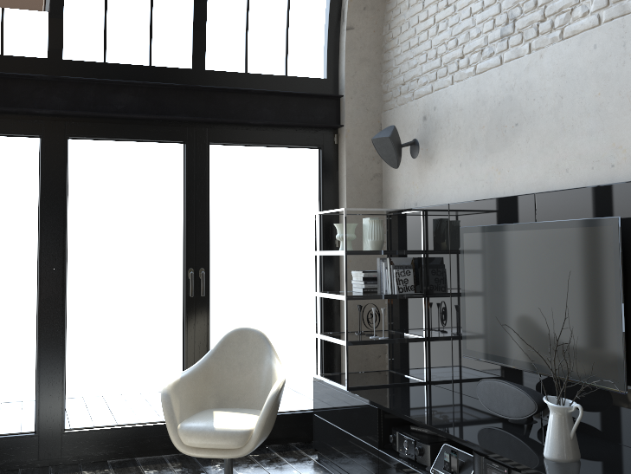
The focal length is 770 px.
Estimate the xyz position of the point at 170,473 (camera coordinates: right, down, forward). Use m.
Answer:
(-0.94, 1.53, 5.03)

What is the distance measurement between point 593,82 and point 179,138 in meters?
2.96

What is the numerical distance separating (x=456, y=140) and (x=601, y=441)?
83.2 inches

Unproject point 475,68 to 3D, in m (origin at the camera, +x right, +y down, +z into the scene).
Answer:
(1.00, -1.05, 4.75)

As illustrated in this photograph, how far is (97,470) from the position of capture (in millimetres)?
5095

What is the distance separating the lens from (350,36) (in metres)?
5.88

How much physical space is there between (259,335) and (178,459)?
112 centimetres

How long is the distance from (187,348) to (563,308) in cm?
281

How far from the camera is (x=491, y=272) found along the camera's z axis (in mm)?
4324

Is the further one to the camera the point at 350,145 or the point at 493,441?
the point at 350,145

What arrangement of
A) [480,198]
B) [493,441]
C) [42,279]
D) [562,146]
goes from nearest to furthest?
[493,441] < [562,146] < [480,198] < [42,279]

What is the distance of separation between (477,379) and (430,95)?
193 centimetres

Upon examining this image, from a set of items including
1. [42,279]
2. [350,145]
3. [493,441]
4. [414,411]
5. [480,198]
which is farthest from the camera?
[350,145]

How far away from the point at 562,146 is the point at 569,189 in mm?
298

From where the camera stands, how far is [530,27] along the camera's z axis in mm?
4227

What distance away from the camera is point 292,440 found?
5818mm

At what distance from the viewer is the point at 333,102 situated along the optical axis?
234 inches

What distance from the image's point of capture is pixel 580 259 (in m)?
3.64

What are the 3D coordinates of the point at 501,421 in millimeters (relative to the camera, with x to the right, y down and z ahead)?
(948, 937, 3982)

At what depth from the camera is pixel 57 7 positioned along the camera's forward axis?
522cm

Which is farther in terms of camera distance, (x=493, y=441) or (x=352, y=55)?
(x=352, y=55)

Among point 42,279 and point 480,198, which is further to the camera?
point 42,279

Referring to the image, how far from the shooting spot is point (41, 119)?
523 cm
